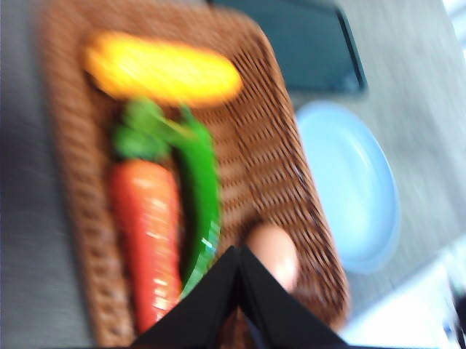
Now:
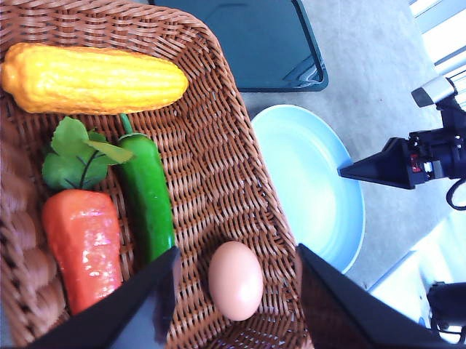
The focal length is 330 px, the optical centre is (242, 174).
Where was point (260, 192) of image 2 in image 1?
[299, 181]
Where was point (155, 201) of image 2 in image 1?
[205, 180]
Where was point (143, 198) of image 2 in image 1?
[195, 176]
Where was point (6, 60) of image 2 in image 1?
[89, 44]
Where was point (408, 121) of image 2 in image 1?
[444, 132]
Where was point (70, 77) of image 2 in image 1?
[143, 63]
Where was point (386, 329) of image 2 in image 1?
on the gripper
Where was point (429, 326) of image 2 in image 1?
[454, 336]
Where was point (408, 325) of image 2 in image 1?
on the gripper
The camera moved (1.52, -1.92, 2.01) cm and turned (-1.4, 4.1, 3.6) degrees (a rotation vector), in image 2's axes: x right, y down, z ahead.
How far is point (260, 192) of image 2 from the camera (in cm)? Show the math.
Same point in image 1: (299, 181)
Lens distortion: small
With the camera's turn undone = (299, 181) rotated by (1.4, -4.1, -3.6) degrees = (275, 170)
Parallax in y = 170 − 192 = -22 px
Pixels from centre = 170 − 174 = -4 px
Depth = (focal length × move down − pixels from centre × move ahead) / parallax = (330 × (-1.92) − (-4) × 2.01) / (-22) = (-633.6 − (-8.04)) / (-22) = -625.56 / (-22) = 28.4 cm
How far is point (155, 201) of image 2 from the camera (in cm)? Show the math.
Same point in image 1: (205, 180)
Lens distortion: small
With the camera's turn undone = (205, 180) rotated by (1.4, -4.1, -3.6) degrees = (181, 175)
Parallax in x = 181 − 155 = 26 px
Pixels from centre = 181 − 242 = -61 px
Depth = (focal length × move right − pixels from centre × move ahead) / parallax = (330 × 1.52 − (-61) × 2.01) / 26 = (501.6 − (-122.61)) / 26 = 624.21 / 26 = 24.0 cm
